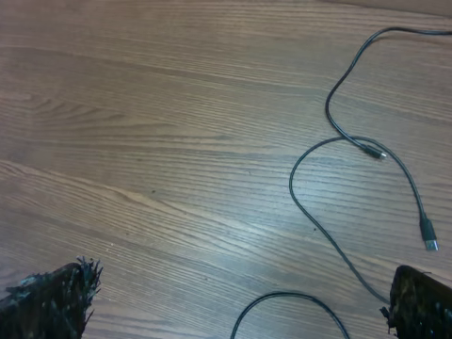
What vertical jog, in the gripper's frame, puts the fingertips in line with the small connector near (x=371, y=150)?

8.6 centimetres down

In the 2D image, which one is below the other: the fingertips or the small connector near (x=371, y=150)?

the fingertips

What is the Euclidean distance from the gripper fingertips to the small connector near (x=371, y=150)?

roughly 39.1 centimetres

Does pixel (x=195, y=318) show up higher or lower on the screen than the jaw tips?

lower

